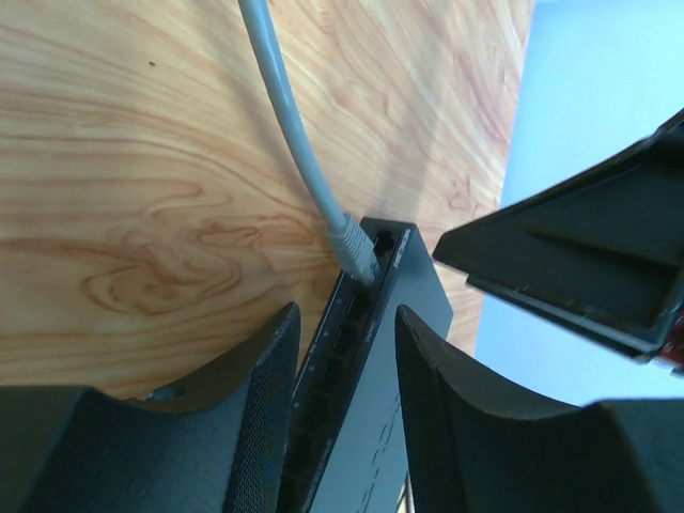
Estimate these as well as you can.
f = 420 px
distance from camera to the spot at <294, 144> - 11.4 centimeters
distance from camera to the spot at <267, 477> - 8.9 centimeters
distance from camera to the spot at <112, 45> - 8.4 centimeters
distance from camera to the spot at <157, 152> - 9.6 centimeters
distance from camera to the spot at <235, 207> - 12.0 centimeters
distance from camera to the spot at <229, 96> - 11.2 centimeters
